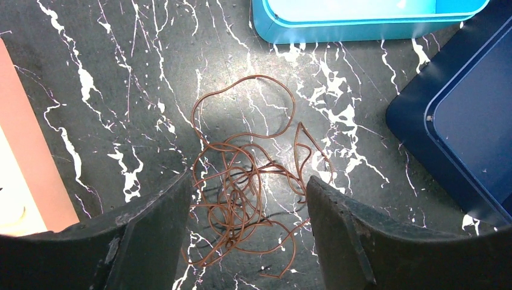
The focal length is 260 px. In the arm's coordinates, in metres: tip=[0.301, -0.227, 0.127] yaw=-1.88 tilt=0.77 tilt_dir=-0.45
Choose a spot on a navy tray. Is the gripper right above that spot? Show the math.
Navy tray: at (448, 116)
Spot straight below the gripper: (234, 153)
Error right in the image ≈ 0.229 m
Error up in the image ≈ 0.035 m
Image right, in the arm's axes = (cos(yaw), sin(yaw)) = (cos(-1.88), sin(-1.88)) = (-0.304, -0.953)
Image up, in the arm's axes = (-sin(yaw), cos(yaw)) = (0.953, -0.304)
Move = error right * image right + error up * image up = 0.229 * (-0.304, -0.953) + 0.035 * (0.953, -0.304) = (-0.036, -0.229) m
Target = tip + move = (0.301, -0.227) + (-0.036, -0.229) = (0.265, -0.456) m
Distance to move = sqrt((-0.036)^2 + (-0.229)^2) = 0.232 m
Lined up (within 0.02 m)? 0.232 >= 0.02, so no
